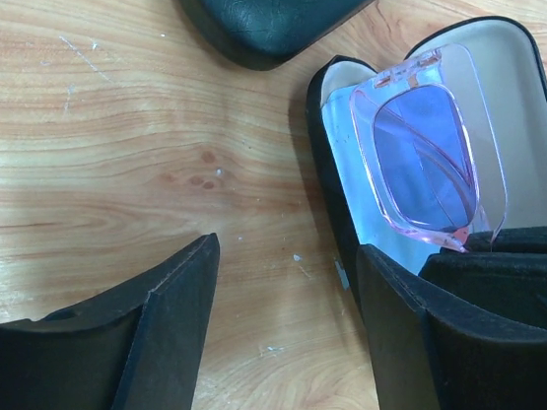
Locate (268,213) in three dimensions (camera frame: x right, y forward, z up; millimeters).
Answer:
(-2, 167, -4)

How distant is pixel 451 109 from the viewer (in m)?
0.126

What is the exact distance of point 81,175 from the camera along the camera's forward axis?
13.4 cm

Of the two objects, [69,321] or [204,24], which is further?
[204,24]

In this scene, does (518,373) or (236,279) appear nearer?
(518,373)

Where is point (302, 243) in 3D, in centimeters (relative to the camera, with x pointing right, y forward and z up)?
(1.3, 17.4, -1.7)

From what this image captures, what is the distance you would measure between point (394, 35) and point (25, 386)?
0.722 feet

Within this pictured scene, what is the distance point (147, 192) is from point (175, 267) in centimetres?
4.4

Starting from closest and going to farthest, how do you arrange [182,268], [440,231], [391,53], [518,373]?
1. [518,373]
2. [182,268]
3. [440,231]
4. [391,53]

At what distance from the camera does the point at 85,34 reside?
0.449ft

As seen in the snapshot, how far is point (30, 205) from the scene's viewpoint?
0.416 ft

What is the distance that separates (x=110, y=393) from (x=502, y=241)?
0.119 metres

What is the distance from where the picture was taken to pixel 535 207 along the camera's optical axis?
15.9cm

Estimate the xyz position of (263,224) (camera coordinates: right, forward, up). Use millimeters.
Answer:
(-4, 165, -8)

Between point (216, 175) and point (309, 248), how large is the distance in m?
0.054

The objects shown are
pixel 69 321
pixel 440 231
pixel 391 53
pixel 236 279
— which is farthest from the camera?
pixel 391 53

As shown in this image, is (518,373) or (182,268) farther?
(182,268)

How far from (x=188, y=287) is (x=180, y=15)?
0.355ft

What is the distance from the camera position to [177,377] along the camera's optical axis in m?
0.103

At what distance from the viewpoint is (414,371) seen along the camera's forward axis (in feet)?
0.259

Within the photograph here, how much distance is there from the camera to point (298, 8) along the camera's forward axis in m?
0.141

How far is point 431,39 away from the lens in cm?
16.7

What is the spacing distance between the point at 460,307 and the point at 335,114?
92 millimetres
